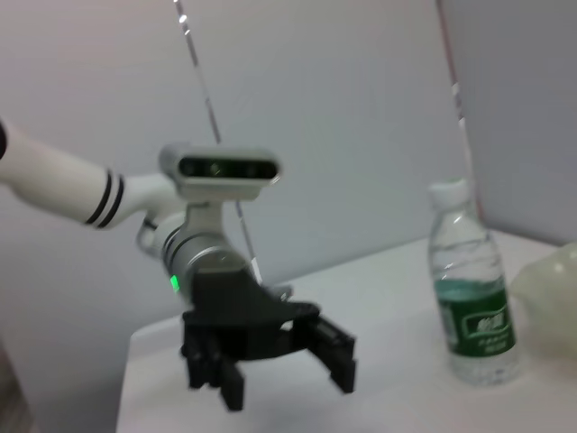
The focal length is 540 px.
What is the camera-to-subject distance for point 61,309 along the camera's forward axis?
0.848 metres

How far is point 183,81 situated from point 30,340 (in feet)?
1.514

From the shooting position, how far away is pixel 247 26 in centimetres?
84.0

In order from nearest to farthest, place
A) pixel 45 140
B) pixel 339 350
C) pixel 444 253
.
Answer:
pixel 339 350
pixel 444 253
pixel 45 140

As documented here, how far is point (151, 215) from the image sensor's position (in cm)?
52.3

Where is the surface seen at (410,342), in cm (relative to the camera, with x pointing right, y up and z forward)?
(12.4, -13.3, 58.5)

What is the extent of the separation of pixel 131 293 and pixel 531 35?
2.221ft

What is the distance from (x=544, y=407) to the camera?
1.398 feet

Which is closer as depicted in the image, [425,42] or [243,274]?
[243,274]

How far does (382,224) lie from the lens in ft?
3.044

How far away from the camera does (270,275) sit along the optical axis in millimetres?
910

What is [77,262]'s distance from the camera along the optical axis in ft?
2.763

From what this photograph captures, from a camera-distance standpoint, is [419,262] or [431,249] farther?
[419,262]

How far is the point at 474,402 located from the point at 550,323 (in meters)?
0.100

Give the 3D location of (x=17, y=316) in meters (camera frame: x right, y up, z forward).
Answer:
(-0.420, -0.149, 0.837)

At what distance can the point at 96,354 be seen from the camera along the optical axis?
34.29 inches

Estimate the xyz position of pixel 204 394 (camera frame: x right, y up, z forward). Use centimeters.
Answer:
(-9.6, -18.8, 58.2)

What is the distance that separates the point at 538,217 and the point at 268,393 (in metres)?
0.481

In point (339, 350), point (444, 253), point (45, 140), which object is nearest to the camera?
point (339, 350)

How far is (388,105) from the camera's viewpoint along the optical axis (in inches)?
35.25

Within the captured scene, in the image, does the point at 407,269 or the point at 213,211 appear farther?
the point at 407,269

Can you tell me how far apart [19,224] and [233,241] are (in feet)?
1.043

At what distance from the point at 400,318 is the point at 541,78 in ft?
1.154
